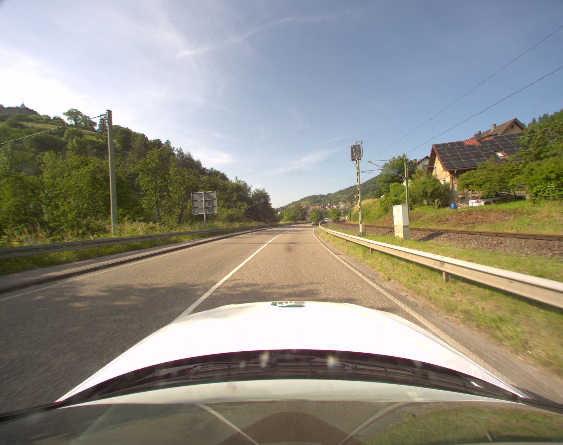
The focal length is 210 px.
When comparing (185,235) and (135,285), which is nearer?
(135,285)

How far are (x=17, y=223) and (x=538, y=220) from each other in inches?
1650

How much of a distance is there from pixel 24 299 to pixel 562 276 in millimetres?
10189

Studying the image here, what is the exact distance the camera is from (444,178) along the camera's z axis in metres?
30.1

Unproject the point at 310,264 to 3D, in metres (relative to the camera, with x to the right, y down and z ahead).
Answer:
(0.89, 1.51, 7.43)

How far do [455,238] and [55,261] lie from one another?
14965mm

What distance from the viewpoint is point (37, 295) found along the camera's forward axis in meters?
4.42

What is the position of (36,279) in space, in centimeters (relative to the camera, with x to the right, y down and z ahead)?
(-614, 143, 520)

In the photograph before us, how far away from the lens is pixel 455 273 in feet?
12.6

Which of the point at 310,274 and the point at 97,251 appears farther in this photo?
the point at 97,251

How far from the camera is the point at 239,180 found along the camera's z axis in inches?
1737

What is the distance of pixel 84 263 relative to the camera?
7344 mm

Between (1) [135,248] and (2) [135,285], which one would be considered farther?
(1) [135,248]

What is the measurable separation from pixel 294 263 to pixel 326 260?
54.7 inches

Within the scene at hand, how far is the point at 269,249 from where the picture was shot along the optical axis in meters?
11.6

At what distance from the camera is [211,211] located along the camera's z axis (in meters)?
22.0

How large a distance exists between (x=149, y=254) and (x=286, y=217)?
64.3 metres

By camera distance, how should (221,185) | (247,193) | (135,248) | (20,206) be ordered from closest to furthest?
(135,248) → (20,206) → (221,185) → (247,193)

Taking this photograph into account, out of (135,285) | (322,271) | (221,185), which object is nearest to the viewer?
(135,285)

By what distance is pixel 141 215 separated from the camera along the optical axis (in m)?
19.0

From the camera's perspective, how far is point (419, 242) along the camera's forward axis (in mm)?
8782

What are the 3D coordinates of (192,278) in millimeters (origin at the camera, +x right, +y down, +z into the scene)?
(-2484, 1516, 5647)

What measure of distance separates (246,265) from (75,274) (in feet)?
15.8
